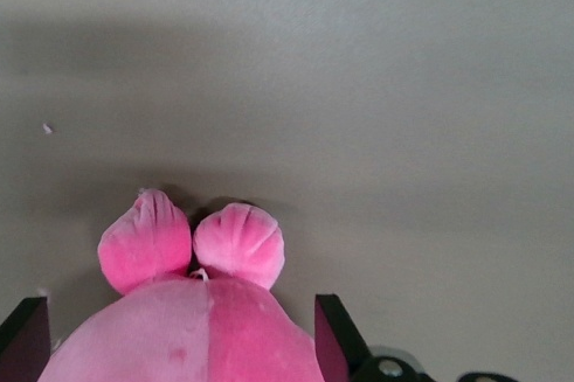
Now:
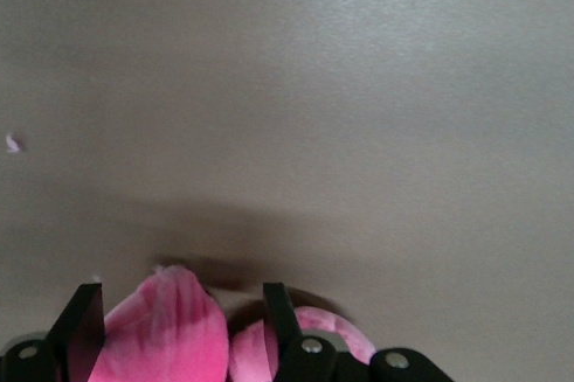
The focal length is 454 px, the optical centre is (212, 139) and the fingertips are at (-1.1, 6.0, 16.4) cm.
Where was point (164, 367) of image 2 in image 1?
[150, 242]
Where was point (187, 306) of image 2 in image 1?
[161, 209]
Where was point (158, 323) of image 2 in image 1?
[144, 219]
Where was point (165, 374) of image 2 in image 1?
[151, 245]
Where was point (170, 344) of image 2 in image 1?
[152, 229]
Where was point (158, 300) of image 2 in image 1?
[143, 207]
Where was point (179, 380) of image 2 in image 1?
[161, 248]
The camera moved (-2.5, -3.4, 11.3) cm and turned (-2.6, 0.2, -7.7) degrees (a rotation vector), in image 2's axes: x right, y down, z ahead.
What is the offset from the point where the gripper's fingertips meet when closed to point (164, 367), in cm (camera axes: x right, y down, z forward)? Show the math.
Same point in image 1: (150, 242)
Lens distortion: small
With the camera's turn undone = (150, 242) rotated by (2.6, -0.2, 7.7) degrees = (137, 211)
Disparity in y = 211 − 367 = -156 px
Pixels from centre = 211 − 139 = 72 px
Depth = (focal length × move down − pixels from centre × move ahead) / disparity = (454 × (-3.4) − 72 × 11.3) / (-156) = (-1543.6 − 813.6) / (-156) = -2357.2 / (-156) = 15.1 cm
Right of the camera = (x − centre x) × depth / focal length = (164 − 212) × 15.1 / 454 = -1.6 cm
Down from the camera = (y − centre y) × depth / focal length = (367 − 139) × 15.1 / 454 = 7.6 cm
Offset = (right, down, depth) − fingertips = (-1.6, 7.6, 15.1) − (-1.1, 6.0, 16.4) = (-0.5, 1.6, -1.3) cm
Is that point where the fingertips would close? maybe
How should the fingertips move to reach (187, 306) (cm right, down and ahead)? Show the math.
Same point in image 1: (161, 209)
Lens distortion: small
With the camera's turn undone = (161, 209) rotated by (2.6, -0.2, 7.7) degrees = (152, 181)
Disparity in y = 181 − 306 = -125 px
Pixels from centre = 181 − 139 = 42 px
Depth = (focal length × move down − pixels from centre × move ahead) / disparity = (454 × (-3.4) − 42 × 11.3) / (-125) = (-1543.6 − 474.6) / (-125) = -2018.2 / (-125) = 16.1 cm
Right of the camera = (x − centre x) × depth / focal length = (187 − 212) × 16.1 / 454 = -0.9 cm
Down from the camera = (y − centre y) × depth / focal length = (306 − 139) × 16.1 / 454 = 5.9 cm
Offset = (right, down, depth) − fingertips = (-0.9, 5.9, 16.1) − (-1.1, 6.0, 16.4) = (0.2, -0.1, -0.3) cm
Is that point where the fingertips would close? yes
